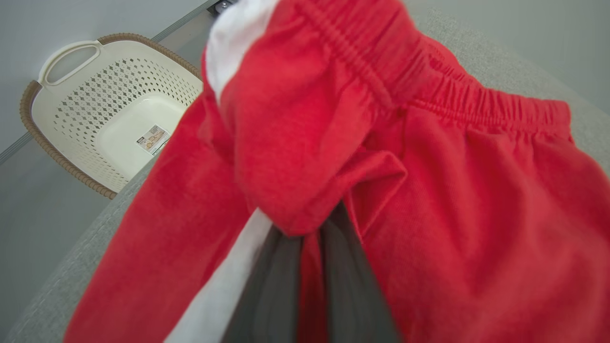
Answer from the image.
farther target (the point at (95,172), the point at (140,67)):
point at (140,67)
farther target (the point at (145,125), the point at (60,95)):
point at (145,125)
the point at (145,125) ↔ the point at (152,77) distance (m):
0.101
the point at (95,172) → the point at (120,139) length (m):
0.117
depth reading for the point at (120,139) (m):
0.456
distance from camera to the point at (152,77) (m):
0.440
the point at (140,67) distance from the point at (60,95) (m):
0.135
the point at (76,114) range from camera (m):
0.406
